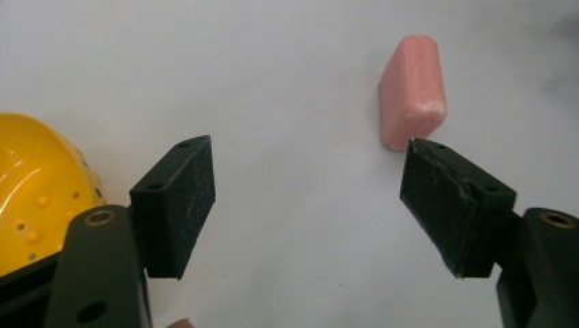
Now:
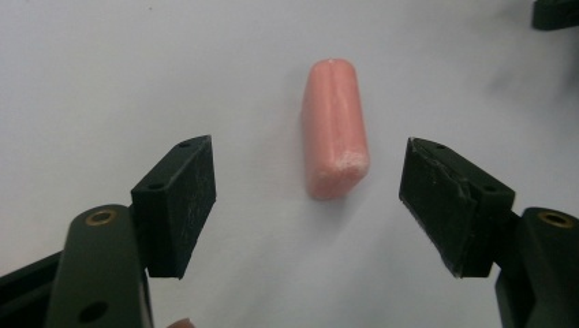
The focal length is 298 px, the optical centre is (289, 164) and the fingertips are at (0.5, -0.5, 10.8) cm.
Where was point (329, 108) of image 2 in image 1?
[416, 69]
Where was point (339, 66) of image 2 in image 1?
[424, 40]
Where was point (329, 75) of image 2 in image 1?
[416, 46]
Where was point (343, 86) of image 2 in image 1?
[427, 55]
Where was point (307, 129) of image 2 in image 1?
[390, 89]
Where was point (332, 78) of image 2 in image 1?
[419, 48]
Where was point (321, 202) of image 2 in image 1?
[392, 153]
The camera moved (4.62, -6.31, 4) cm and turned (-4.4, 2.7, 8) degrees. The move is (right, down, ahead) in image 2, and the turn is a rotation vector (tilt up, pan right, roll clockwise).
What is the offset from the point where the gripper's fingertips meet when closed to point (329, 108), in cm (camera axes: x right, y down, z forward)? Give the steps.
In image 1: (416, 69)
Lens distortion: small
Corrected for the turn = (416, 69) rotated by (4.4, -2.7, -8) degrees = (387, 29)
Shift in y = 29 - 108 = -79 px
Pixels from centre = 29 - 164 = -135 px
Depth = (focal length · move down - pixels from centre · move ahead) / shift = (298 · (-6.31) - (-135) · 4) / (-79) = (-1880.38 - (-540)) / (-79) = -1340.38 / (-79) = 17.0 cm
Right of the camera = (x - centre x) · depth / focal length = (329 - 289) · 17.0 / 298 = 2.3 cm
Down from the camera = (y - centre y) · depth / focal length = (108 - 164) · 17.0 / 298 = -3.2 cm
Offset = (right, down, depth) - fingertips = (2.3, -3.2, 17.0) - (0.5, -0.5, 10.8) = (1.8, -2.7, 6.2) cm
Between the fingers? no
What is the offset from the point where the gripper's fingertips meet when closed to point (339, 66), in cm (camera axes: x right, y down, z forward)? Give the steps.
In image 1: (424, 40)
Lens distortion: small
Corrected for the turn = (424, 40) rotated by (4.4, -2.7, -8) degrees = (392, -2)
Shift in y = -2 - 66 = -68 px
Pixels from centre = -2 - 164 = -166 px
Depth = (focal length · move down - pixels from centre · move ahead) / shift = (298 · (-6.31) - (-166) · 4) / (-68) = (-1880.38 - (-664)) / (-68) = -1216.38 / (-68) = 17.9 cm
Right of the camera = (x - centre x) · depth / focal length = (339 - 289) · 17.9 / 298 = 3.0 cm
Down from the camera = (y - centre y) · depth / focal length = (66 - 164) · 17.9 / 298 = -5.9 cm
Offset = (right, down, depth) - fingertips = (3.0, -5.9, 17.9) - (0.5, -0.5, 10.8) = (2.5, -5.4, 7.1) cm
Between the fingers? no
